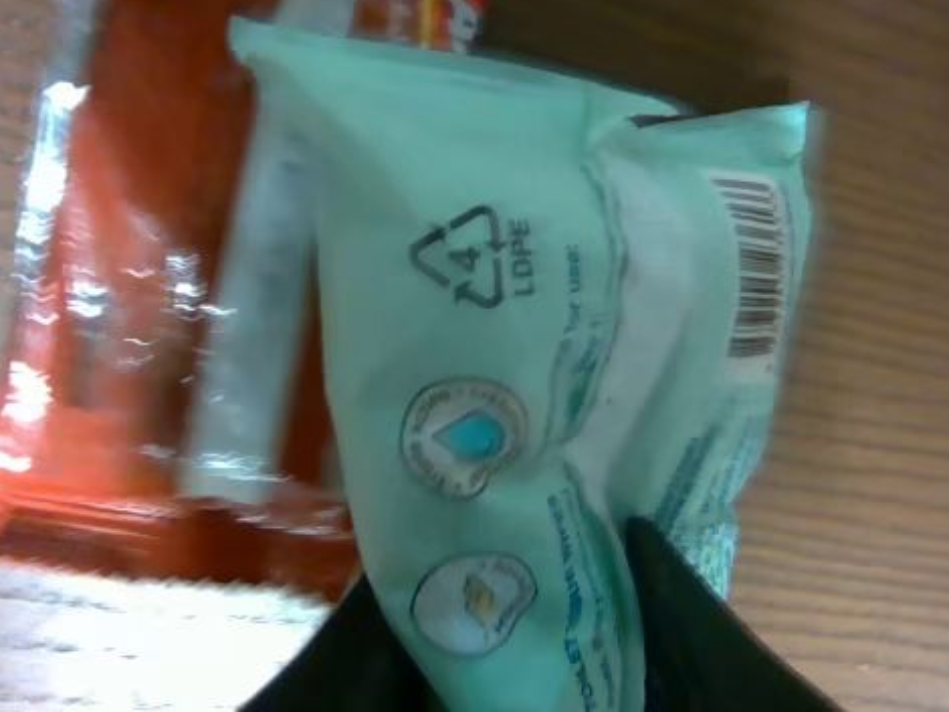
Shift the hand to face the teal packet at pixel (x=562, y=247): how much over and up or down, in centimetres? Tell me briefly.
Correction is 0.6 cm right and 5.1 cm up.

